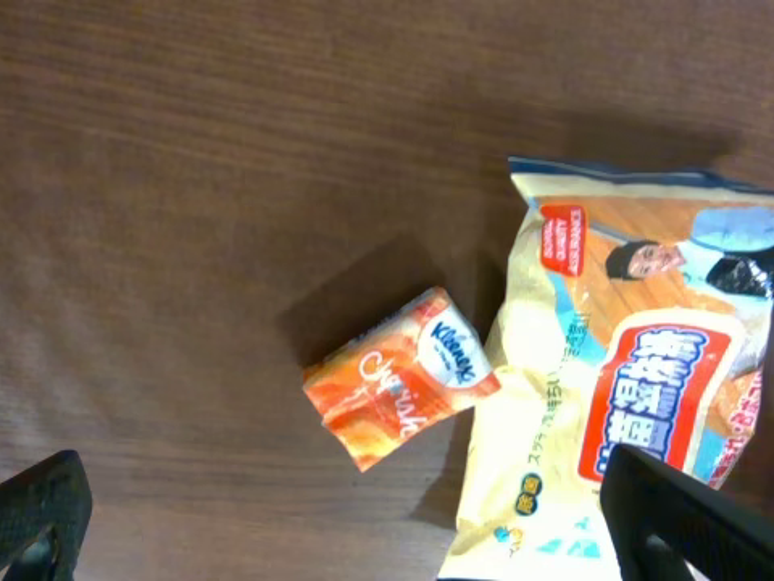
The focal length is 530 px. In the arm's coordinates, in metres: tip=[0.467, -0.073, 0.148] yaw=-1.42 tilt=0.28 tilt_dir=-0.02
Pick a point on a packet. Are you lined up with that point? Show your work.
Packet: at (407, 376)
Going straight down, the gripper lands at: (331, 303)
Gap right in the picture ≈ 0.032 m
Gap up in the picture ≈ -0.026 m
Picture right, in the arm's axes = (cos(yaw), sin(yaw)) = (cos(-1.42), sin(-1.42)) = (0.150, -0.989)
Picture up, in the arm's axes = (-sin(yaw), cos(yaw)) = (0.989, 0.150)
Move = gap right × picture right + gap up × picture up = 0.032 × (0.150, -0.989) + (-0.026) × (0.989, 0.150) = (-0.021, -0.036) m
Goal = tip + move = (0.467, -0.073) + (-0.021, -0.036) = (0.446, -0.109) m
Distance to move = √((-0.021)² + (-0.036)²) = 0.042 m
Lined up (within 0.02 m)? 0.042 ≥ 0.02, so no
